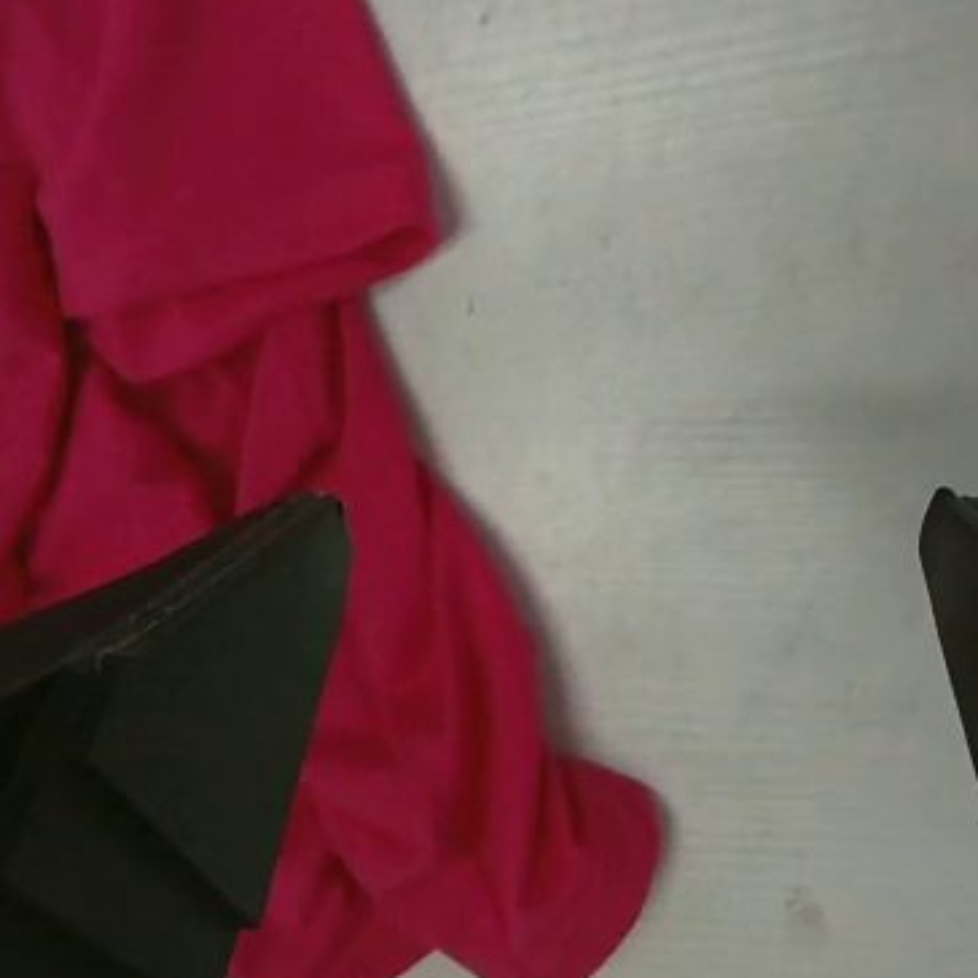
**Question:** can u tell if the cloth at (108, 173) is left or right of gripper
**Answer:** That's left.

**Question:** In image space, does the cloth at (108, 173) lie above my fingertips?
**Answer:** Yes.

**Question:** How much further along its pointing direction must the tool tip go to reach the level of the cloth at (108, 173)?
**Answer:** About 110 millimeters.

